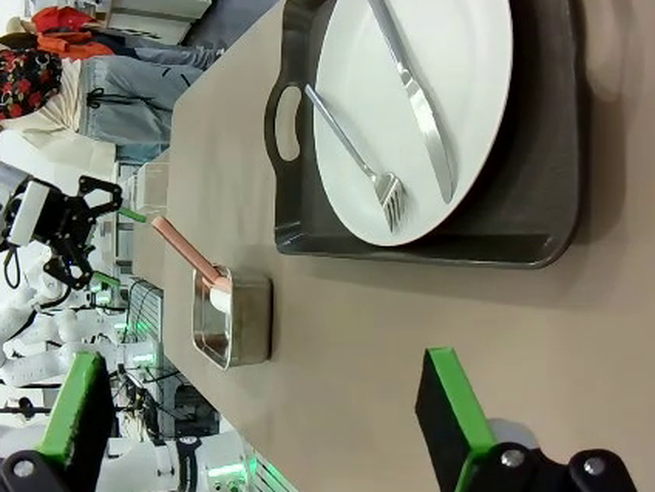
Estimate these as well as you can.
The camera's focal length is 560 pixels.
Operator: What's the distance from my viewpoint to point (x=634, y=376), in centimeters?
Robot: Roughly 25.6 cm.
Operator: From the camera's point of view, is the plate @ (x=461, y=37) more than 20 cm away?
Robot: Yes.
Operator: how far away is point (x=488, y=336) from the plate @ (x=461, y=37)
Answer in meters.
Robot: Roughly 0.203 m.
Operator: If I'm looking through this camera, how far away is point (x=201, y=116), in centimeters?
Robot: Roughly 101.9 cm.
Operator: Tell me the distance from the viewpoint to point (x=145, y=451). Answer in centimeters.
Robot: Roughly 104.5 cm.
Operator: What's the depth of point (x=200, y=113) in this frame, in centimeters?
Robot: Roughly 102.0 cm.
